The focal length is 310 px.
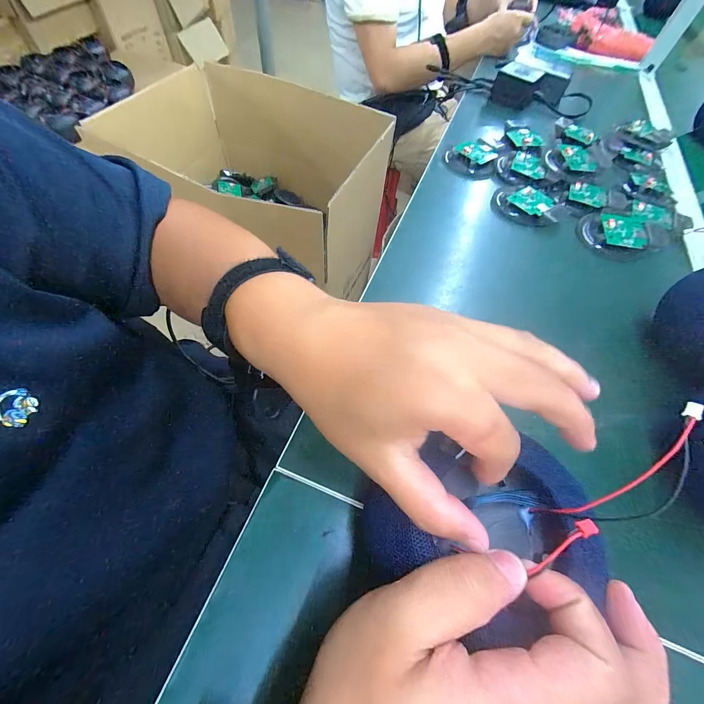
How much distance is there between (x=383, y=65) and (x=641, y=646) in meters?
1.152

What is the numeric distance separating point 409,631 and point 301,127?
1.021 metres

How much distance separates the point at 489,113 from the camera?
67.3 cm

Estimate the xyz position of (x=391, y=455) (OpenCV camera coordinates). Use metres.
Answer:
(0.018, 0.048, 0.142)

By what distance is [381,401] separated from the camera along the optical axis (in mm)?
130

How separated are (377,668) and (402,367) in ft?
0.375

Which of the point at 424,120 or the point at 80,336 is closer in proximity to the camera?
the point at 80,336

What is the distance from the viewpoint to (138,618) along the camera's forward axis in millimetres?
232

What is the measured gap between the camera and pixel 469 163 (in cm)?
51.0

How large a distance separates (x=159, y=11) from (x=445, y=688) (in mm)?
2724

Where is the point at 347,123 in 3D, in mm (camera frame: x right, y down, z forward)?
(-12, -563, 751)

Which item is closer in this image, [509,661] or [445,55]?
[509,661]

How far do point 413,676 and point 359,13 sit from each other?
3.742 feet

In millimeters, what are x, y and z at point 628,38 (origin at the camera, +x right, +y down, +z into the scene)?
(772, -875, 851)

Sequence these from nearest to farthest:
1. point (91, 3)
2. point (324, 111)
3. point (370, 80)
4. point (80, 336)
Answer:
point (80, 336)
point (324, 111)
point (370, 80)
point (91, 3)

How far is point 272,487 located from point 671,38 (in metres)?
1.329

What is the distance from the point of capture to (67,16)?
4.235ft

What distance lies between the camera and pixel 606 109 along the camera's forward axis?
2.880 feet

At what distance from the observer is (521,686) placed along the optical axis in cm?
10.8

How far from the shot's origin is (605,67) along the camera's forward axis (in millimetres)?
804

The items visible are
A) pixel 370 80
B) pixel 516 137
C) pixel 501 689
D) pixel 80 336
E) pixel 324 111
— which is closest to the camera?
pixel 501 689

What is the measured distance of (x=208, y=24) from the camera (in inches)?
75.19

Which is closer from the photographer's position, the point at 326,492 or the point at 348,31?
the point at 326,492
